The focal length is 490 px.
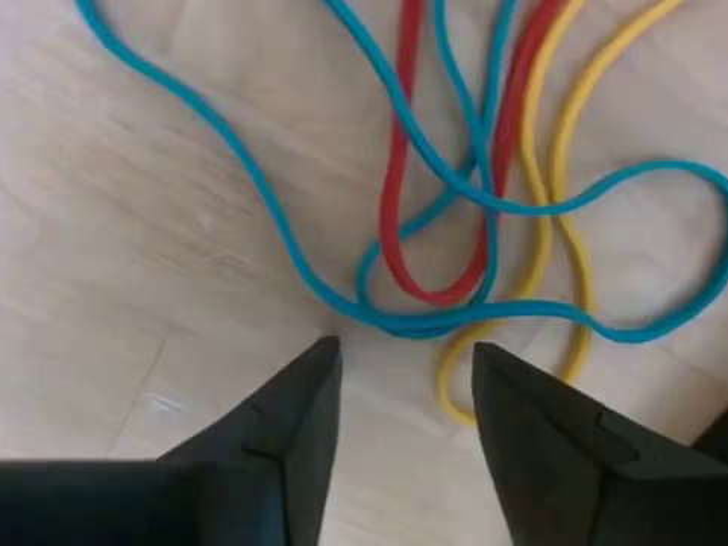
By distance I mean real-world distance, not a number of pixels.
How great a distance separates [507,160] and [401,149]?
0.83 inches

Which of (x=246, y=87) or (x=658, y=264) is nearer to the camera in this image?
(x=246, y=87)

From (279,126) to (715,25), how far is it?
0.081 m

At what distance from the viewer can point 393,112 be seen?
0.089 meters

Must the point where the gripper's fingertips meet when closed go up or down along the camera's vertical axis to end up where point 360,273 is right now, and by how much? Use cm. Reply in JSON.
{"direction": "up", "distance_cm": 1.9}

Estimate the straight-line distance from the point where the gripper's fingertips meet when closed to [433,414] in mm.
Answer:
18

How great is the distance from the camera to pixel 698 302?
111mm

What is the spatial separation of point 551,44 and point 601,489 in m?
0.072

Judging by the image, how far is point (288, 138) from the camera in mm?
89

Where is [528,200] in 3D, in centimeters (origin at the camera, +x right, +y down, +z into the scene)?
(3.3, -1.4, 9.9)

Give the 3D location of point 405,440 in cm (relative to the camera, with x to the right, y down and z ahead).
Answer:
(1.0, 4.1, 12.0)

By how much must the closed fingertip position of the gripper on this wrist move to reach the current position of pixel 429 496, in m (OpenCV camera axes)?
(0.007, 0.040, 0.019)

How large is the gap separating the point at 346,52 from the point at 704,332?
0.104m

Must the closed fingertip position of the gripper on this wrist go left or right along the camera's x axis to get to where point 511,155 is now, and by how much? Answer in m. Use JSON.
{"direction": "right", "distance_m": 0.018}

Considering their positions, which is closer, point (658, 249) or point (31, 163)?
point (31, 163)

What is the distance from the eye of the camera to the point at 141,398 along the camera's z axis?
0.352 ft

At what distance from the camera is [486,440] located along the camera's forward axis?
0.097 m

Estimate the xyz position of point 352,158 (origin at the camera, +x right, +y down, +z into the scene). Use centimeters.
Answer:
(-0.2, -2.1, 9.1)

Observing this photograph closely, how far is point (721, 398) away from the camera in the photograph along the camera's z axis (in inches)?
4.93

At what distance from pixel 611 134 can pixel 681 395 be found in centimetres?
7.2

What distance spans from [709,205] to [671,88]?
0.091 feet

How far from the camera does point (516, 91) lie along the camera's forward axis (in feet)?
0.295

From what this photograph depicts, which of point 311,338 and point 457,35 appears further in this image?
point 311,338

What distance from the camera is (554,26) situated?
0.086m

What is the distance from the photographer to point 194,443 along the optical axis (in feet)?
0.201
